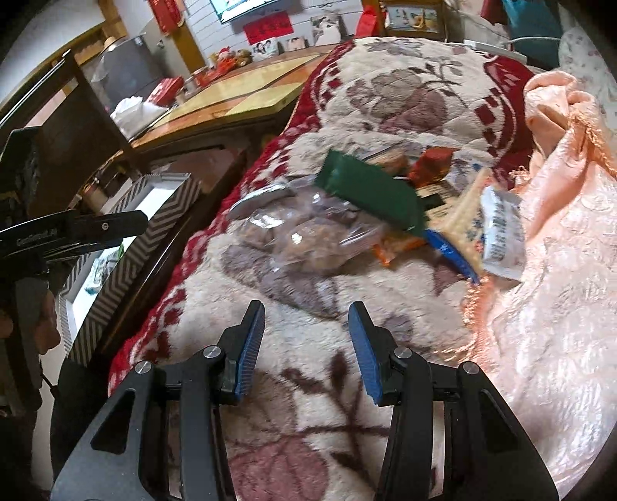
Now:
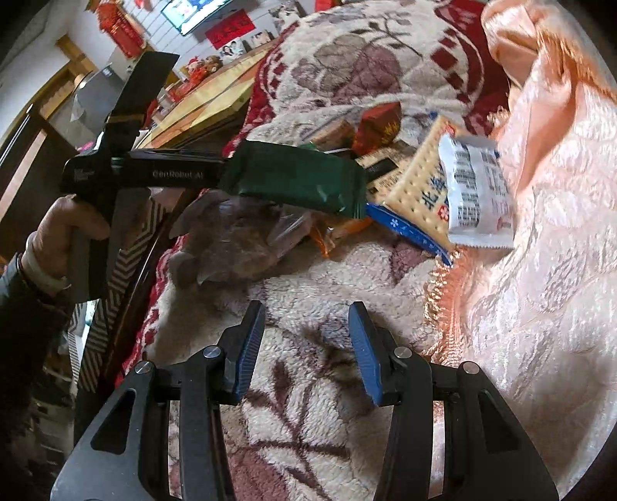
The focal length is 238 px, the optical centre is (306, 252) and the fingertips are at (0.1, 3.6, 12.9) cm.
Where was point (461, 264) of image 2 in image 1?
[488, 286]
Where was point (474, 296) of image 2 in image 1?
[493, 312]
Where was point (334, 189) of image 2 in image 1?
[407, 210]
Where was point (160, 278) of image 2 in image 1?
[190, 259]
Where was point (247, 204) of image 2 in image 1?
[325, 205]
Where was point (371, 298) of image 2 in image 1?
[421, 303]
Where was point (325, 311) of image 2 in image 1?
[391, 309]
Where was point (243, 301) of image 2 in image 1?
[309, 294]
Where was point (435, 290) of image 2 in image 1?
[471, 302]
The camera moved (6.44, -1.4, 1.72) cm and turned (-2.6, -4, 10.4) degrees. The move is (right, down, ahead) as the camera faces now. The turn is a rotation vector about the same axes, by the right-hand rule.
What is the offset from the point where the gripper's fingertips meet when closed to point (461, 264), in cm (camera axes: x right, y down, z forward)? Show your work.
In image 1: (488, 286)
Lens distortion: too large to triangulate
Estimated depth ≈ 11.9 cm
Right of the camera ≈ 9.2 cm
Down from the camera ≈ 0.8 cm
Offset = (right, down, depth) - fingertips = (9.2, 0.8, 11.9) - (0.1, 3.6, 12.9) = (9.1, -2.8, -1.0) cm
Would the fingertips close on that exact spot? no
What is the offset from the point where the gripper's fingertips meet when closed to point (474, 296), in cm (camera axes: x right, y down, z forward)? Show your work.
In image 1: (493, 312)
Lens distortion: too large to triangulate
Estimated depth ≈ 11.0 cm
Right of the camera ≈ 9.7 cm
Down from the camera ≈ 2.6 cm
Offset = (right, down, depth) - fingertips = (9.7, 2.6, 11.0) - (0.1, 3.6, 12.9) = (9.6, -1.0, -1.9) cm
Would the fingertips close on that exact spot? no
